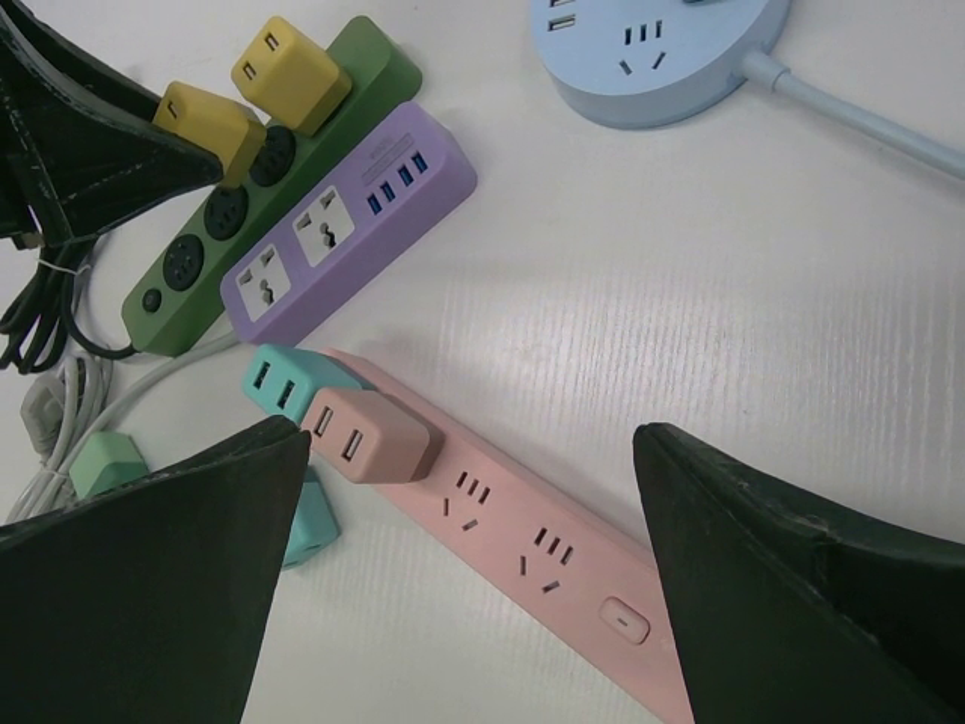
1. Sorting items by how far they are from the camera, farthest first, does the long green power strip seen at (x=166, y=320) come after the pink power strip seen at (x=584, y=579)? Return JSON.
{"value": "no"}
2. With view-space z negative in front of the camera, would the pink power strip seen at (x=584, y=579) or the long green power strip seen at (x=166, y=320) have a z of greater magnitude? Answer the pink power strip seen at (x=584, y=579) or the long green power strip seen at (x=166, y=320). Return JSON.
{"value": "the long green power strip"}
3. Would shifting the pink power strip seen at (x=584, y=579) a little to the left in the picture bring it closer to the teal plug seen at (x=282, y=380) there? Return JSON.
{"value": "yes"}
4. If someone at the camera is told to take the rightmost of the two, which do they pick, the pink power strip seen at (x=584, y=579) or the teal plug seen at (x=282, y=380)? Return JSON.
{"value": "the pink power strip"}
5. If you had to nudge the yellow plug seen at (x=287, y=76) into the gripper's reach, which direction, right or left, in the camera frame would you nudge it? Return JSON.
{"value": "right"}
